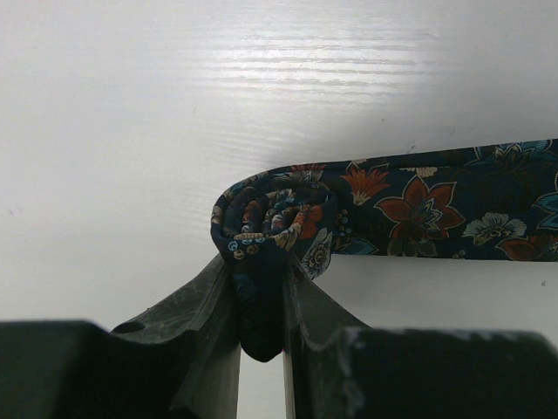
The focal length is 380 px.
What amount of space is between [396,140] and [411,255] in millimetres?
55

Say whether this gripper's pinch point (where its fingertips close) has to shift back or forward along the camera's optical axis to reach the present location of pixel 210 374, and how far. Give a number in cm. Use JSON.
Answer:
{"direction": "back", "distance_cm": 7.6}

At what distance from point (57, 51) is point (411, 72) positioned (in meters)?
0.19

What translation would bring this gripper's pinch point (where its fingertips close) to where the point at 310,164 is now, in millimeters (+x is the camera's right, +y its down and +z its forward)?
(22, -40, 35)

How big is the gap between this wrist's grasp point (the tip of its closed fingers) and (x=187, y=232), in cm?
7.8

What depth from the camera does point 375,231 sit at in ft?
0.58

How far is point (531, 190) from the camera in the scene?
156mm

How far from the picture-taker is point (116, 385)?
3.9cm

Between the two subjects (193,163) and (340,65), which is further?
(193,163)

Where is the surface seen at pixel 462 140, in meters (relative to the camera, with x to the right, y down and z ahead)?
(0.083, -0.031, 0.172)

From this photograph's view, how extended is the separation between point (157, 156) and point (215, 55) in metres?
0.06

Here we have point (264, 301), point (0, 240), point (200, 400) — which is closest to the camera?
point (200, 400)

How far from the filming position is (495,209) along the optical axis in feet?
0.53

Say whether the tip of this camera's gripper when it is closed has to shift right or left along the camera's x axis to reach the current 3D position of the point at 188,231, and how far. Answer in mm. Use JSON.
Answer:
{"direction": "left", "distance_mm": 44}

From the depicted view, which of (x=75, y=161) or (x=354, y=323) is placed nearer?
(x=354, y=323)

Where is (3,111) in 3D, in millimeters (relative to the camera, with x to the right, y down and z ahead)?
(-164, -58, 221)

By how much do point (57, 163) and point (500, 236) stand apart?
23.8cm

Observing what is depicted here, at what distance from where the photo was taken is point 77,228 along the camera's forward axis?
22.9 cm

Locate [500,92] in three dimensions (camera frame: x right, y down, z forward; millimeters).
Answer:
(96, -51, 165)

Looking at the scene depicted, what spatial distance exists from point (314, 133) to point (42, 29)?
159 millimetres

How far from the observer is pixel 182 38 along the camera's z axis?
7.41 inches

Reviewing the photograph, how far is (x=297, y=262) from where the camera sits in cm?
12.5

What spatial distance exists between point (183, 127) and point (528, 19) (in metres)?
0.16

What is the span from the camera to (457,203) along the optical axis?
0.16m

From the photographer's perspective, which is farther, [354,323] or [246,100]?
[246,100]

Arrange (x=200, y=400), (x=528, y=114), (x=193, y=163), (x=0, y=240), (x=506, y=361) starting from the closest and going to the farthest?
1. (x=506, y=361)
2. (x=200, y=400)
3. (x=528, y=114)
4. (x=193, y=163)
5. (x=0, y=240)

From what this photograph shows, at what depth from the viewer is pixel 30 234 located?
0.24 meters
